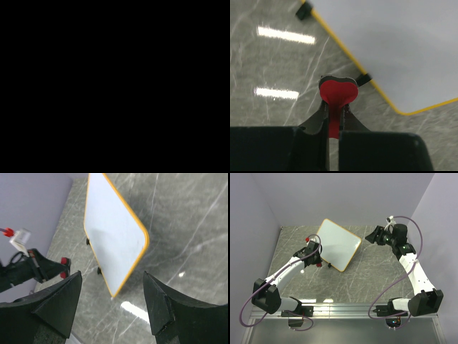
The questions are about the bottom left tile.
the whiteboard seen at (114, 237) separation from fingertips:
234 millimetres.
